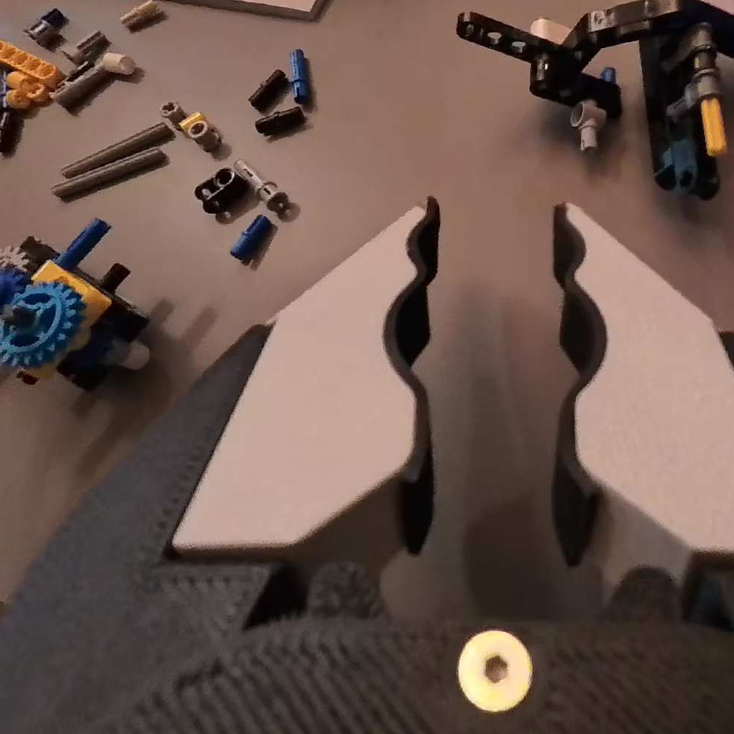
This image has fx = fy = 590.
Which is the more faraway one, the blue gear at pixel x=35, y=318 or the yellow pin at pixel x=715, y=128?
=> The blue gear
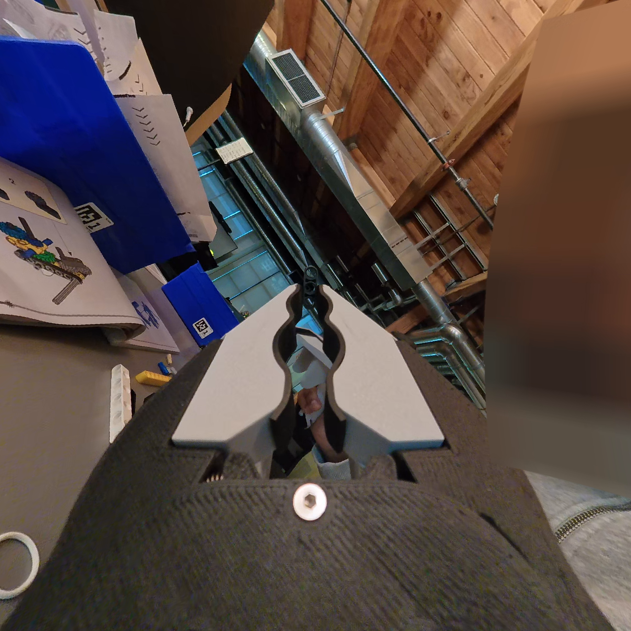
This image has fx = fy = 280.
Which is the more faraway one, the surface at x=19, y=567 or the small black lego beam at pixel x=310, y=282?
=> The small black lego beam at pixel x=310, y=282
